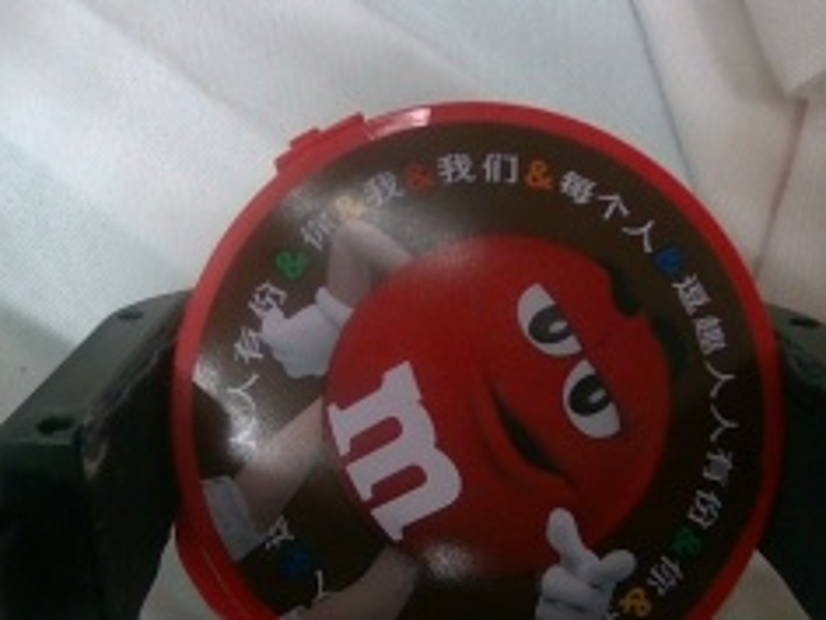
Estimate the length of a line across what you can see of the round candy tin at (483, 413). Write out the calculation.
True span ≈ 6.6 cm
Edges: (176, 413), (778, 413)
Apparent span = 778 - 176 = 602 px
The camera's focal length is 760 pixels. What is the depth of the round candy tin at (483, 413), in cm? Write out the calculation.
Distance = focal length * true span / apparent span = 760 * 6.6 / 602 = 8.3 cm
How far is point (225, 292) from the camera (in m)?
0.083
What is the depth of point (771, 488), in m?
0.083
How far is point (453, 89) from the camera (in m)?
0.161
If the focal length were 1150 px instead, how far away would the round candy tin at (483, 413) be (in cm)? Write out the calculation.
Distance = focal length * true span / apparent span = 1150 * 6.6 / 602 = 12.6 cm
